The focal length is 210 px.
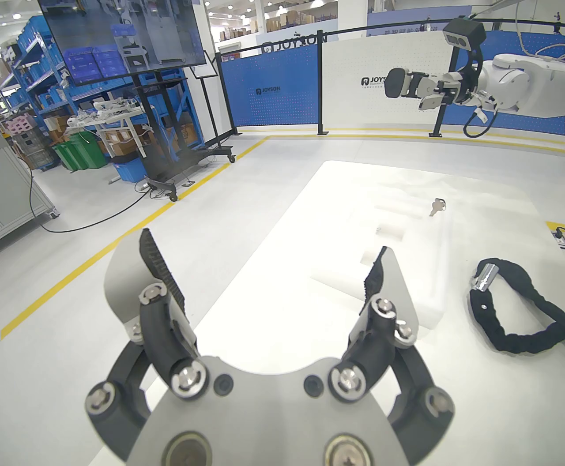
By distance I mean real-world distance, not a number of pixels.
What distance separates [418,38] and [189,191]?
2844 mm

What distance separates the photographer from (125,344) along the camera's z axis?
0.945 m

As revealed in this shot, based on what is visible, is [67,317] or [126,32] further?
[126,32]

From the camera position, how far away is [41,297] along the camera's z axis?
122.5cm

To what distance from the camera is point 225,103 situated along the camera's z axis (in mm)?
3378

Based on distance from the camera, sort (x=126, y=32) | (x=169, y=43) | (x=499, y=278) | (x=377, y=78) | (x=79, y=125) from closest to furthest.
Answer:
(x=499, y=278), (x=126, y=32), (x=169, y=43), (x=79, y=125), (x=377, y=78)

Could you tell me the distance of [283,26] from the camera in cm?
338.8

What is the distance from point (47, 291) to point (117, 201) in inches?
46.19

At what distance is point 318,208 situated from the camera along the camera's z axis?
1.837 feet

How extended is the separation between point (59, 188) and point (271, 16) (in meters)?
4.575

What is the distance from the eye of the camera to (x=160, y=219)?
176.8cm

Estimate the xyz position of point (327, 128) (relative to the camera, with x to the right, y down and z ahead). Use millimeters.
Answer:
(839, -1574, 3028)

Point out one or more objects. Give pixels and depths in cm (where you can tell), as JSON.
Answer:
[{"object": "small silver key", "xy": [437, 206], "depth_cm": 42.1}, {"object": "white foam tray", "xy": [409, 268], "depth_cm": 33.6}, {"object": "black fabric-covered chain lock", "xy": [507, 317]}]

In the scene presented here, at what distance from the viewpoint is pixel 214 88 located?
309.2 centimetres

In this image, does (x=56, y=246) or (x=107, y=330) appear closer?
(x=107, y=330)

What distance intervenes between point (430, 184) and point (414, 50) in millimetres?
2569

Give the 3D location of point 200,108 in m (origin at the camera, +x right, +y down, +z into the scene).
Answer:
(-0.969, -1.799, 2.892)

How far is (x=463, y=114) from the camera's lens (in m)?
2.208
